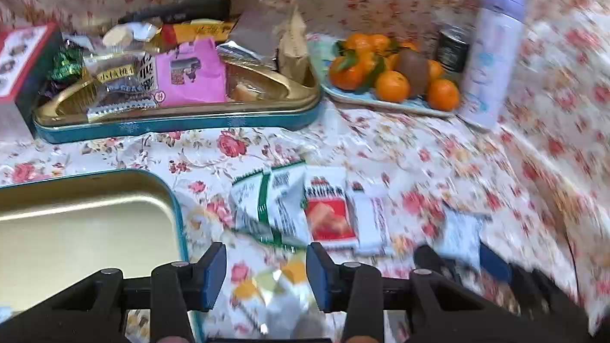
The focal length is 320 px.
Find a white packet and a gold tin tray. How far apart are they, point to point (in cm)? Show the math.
White packet: pixel (266, 200), depth ≈ 21.4 cm
Gold tin tray: pixel (12, 247), depth ≈ 20.0 cm
Difference across the image ≈ 21.7 cm
Depth difference = 21.4 − 20.0 = 1.4 cm
Total distance = √(difference across the image² + depth difference²) = √(21.7² + 1.4²) = 21.7 cm
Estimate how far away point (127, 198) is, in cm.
23.9
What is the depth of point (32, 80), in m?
0.255
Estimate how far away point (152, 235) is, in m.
0.227
